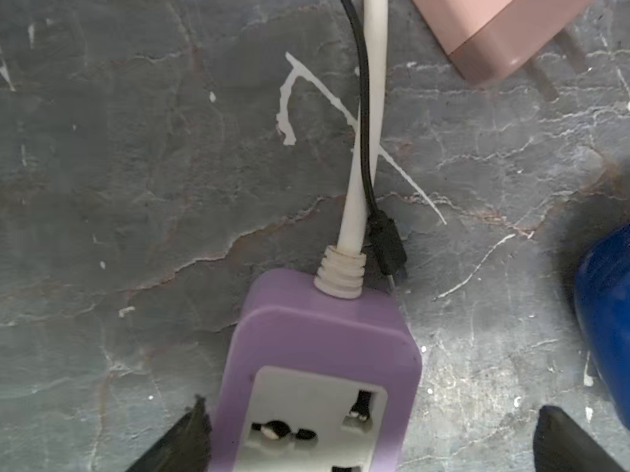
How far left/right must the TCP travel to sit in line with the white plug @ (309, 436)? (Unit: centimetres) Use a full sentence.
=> Laterally, the white plug @ (309, 436) lies away from the gripper tips by 1.6 cm to the left.
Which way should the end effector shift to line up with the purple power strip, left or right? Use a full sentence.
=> The purple power strip is positioned to the gripper's left.
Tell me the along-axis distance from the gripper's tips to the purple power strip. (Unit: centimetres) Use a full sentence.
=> Depth-wise, along the approach, the purple power strip lies in front of the fingers by 1.3 cm.
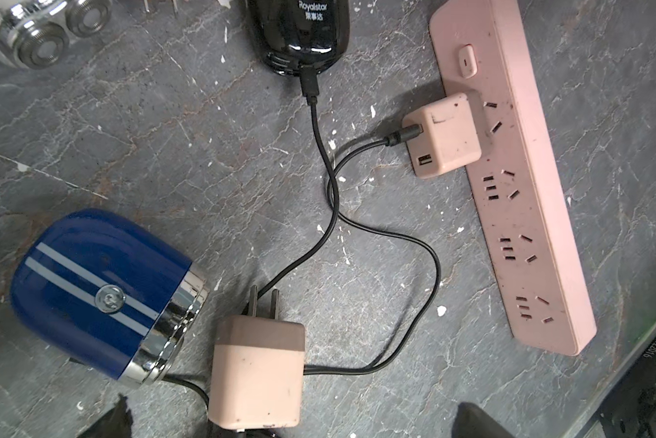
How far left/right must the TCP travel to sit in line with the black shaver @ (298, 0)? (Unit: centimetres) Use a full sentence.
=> Laterally, the black shaver @ (298, 0) lies away from the gripper tips by 0.4 cm to the right.
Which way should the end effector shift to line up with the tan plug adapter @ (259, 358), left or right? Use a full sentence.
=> The tan plug adapter @ (259, 358) is positioned to the gripper's left.
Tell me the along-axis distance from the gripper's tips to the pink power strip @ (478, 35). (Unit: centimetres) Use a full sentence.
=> Depth-wise, along the approach, the pink power strip lies in front of the fingers by 16.9 cm.
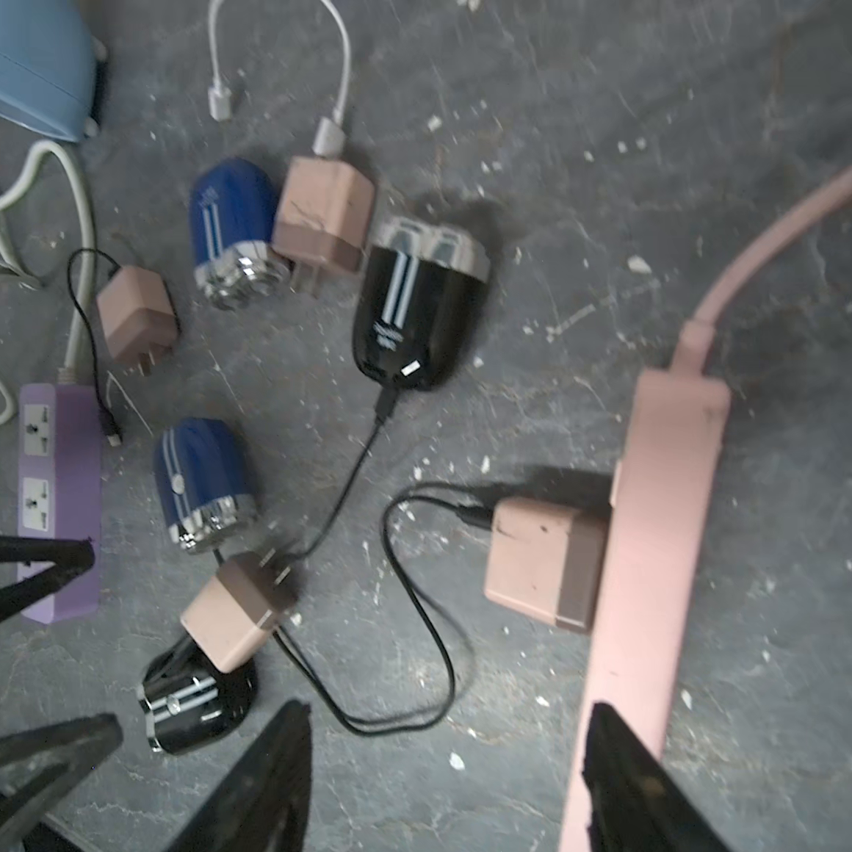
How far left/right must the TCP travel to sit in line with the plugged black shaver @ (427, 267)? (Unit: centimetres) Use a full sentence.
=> Laterally, the plugged black shaver @ (427, 267) lies away from the gripper tips by 1.3 cm to the left.
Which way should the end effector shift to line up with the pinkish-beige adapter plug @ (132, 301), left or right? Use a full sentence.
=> The pinkish-beige adapter plug @ (132, 301) is positioned to the gripper's left.
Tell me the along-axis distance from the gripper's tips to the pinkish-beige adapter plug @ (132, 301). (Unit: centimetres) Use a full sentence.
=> Depth-wise, along the approach, the pinkish-beige adapter plug @ (132, 301) lies in front of the fingers by 24.7 cm.
